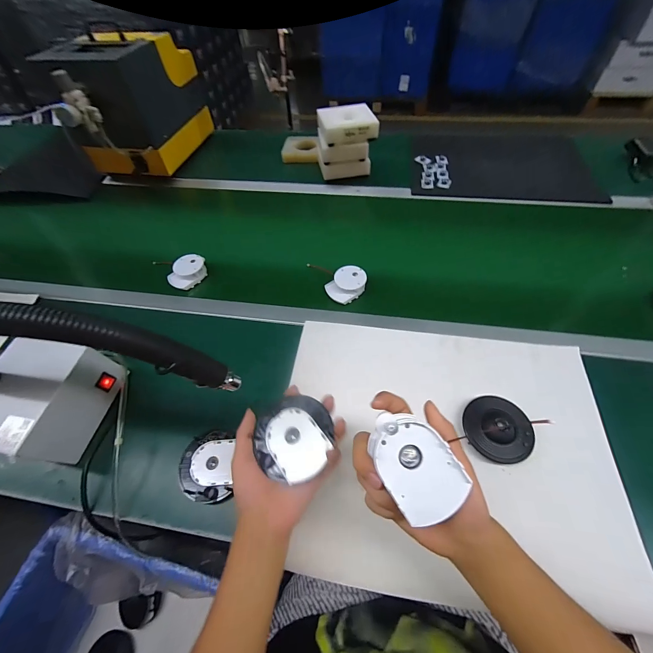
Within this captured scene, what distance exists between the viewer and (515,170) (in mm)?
954

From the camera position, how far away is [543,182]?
89.1 centimetres

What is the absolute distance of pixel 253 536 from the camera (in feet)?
1.01

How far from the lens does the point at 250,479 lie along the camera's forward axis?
0.33m

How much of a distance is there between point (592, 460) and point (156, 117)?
118.8 centimetres

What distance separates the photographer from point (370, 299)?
106.2 centimetres

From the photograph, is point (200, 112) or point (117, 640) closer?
point (117, 640)

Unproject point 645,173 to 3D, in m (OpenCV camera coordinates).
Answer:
(0.828, -0.397, 0.775)

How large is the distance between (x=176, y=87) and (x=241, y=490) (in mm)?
1070

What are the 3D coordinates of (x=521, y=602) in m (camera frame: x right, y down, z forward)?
(0.168, 0.238, 0.257)

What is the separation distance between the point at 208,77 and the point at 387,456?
2.74 metres

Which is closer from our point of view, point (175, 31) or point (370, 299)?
point (370, 299)

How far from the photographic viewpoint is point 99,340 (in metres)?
0.26

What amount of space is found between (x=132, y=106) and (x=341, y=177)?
21.48 inches

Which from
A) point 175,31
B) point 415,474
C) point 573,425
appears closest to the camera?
point 415,474

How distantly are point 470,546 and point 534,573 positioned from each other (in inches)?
2.66

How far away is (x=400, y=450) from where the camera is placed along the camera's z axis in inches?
9.64

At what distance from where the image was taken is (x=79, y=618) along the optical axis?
61.2 centimetres

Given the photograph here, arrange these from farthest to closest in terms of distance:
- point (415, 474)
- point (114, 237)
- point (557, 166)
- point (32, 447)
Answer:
point (114, 237) > point (557, 166) > point (32, 447) > point (415, 474)

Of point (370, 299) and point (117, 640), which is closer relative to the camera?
point (117, 640)

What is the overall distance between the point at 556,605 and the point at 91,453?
0.59 m

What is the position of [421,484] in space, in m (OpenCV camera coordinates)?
(0.076, 0.127, 0.240)

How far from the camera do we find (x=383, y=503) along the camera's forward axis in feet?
0.83
